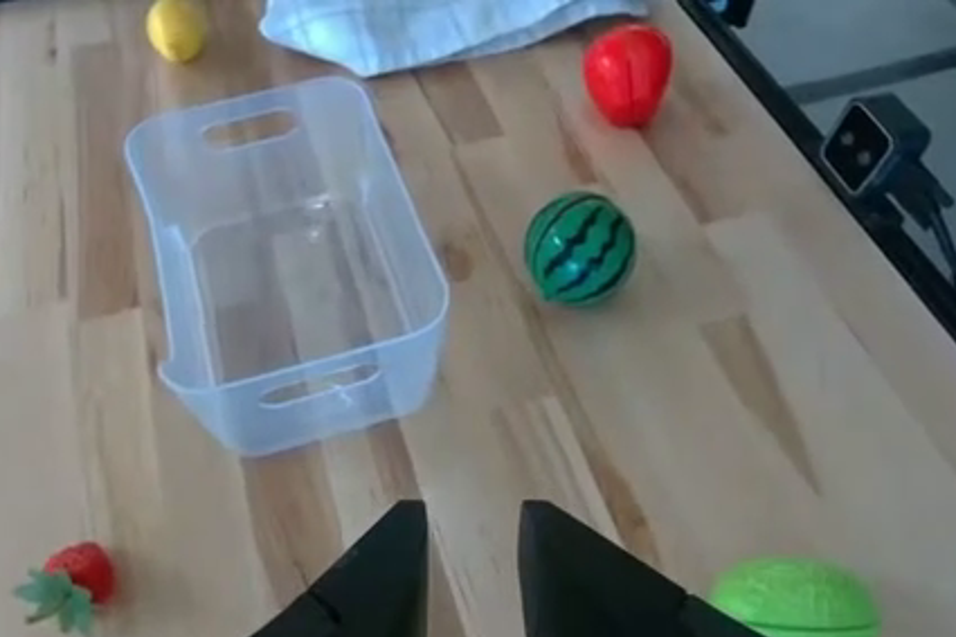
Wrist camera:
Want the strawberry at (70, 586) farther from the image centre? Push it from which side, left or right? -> right
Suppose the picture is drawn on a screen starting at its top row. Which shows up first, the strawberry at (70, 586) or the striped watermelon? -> the striped watermelon
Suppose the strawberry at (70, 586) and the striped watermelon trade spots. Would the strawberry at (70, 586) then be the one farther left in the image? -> no
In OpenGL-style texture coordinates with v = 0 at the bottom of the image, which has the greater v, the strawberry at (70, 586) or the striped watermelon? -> the striped watermelon
